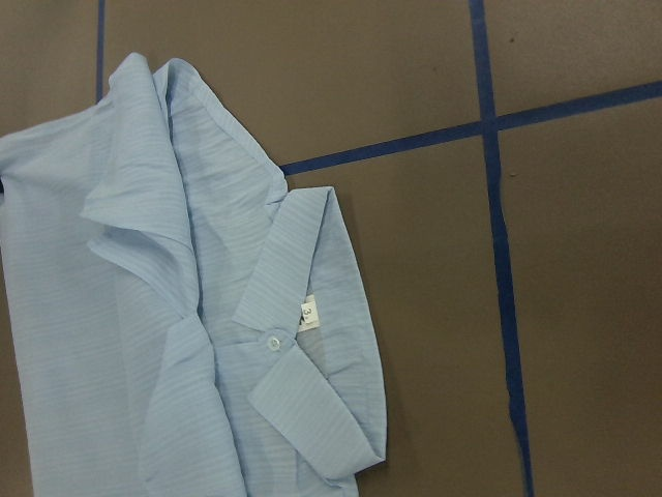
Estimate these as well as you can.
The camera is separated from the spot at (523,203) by 312mm.
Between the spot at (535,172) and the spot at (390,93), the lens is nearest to the spot at (535,172).
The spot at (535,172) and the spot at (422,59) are 120mm apart.
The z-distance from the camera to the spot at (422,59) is 356mm.
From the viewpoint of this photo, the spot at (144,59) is 478mm away.
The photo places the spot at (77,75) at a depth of 539mm.
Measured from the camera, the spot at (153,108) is 444mm away.
